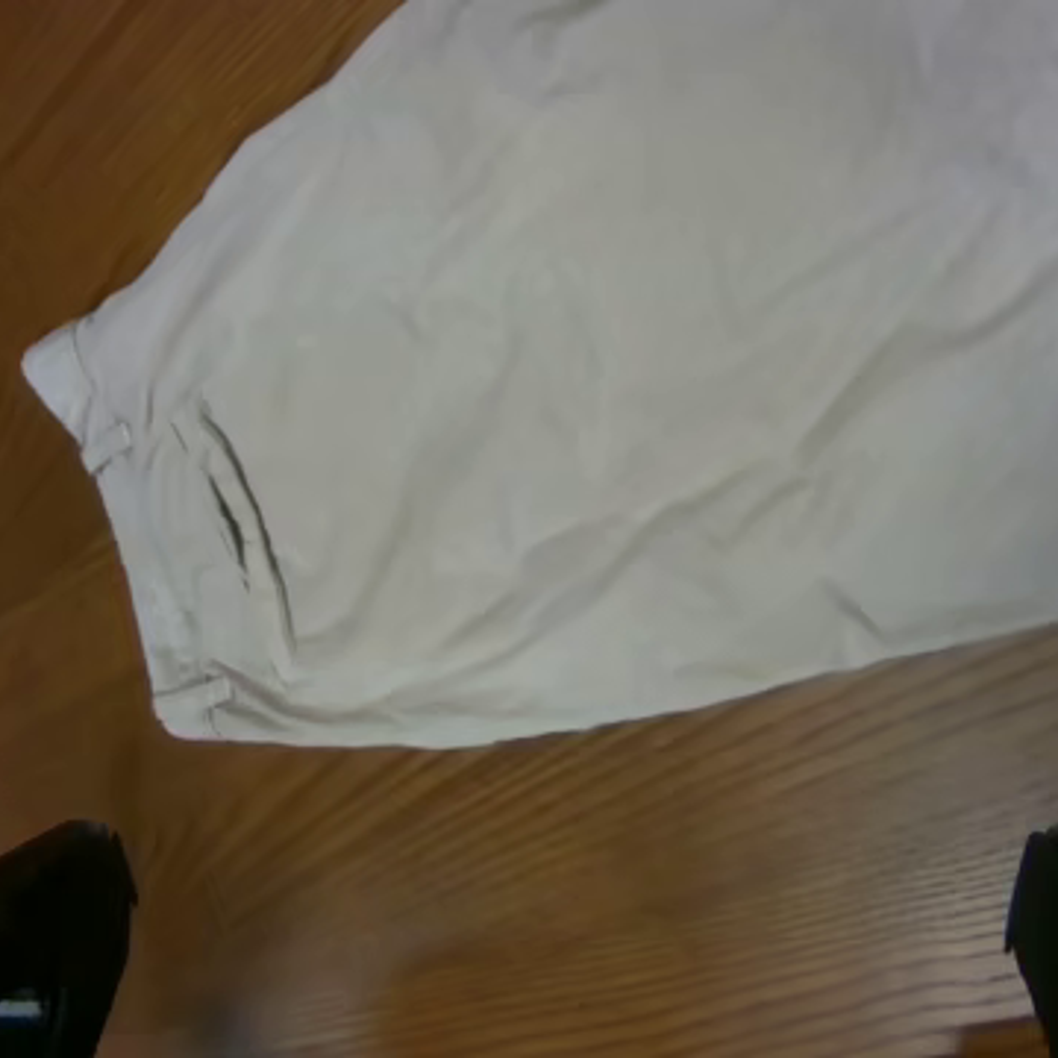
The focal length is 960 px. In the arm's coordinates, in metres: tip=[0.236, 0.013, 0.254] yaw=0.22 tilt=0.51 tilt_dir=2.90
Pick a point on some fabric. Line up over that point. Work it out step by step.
Fabric: at (733, 348)
Where the gripper would land: (918, 483)
Offset right in the picture ≈ -0.068 m
Offset up in the picture ≈ 0.044 m
Picture right, in the arm's axes = (cos(yaw), sin(yaw)) = (cos(0.22), sin(0.22)) = (0.976, 0.218)
Picture up, in the arm's axes = (-sin(yaw), cos(yaw)) = (-0.218, 0.976)
Move = offset right × picture right + offset up × picture up = -0.068 × (0.976, 0.218) + 0.044 × (-0.218, 0.976) = (-0.076, 0.028) m
Target = tip + move = (0.236, 0.013) + (-0.076, 0.028) = (0.160, 0.041) m
Distance to move = √((-0.076)² + 0.028²) = 0.081 m
Lined up to begin with (within 0.02 m)? 0.081 ≥ 0.02, so no
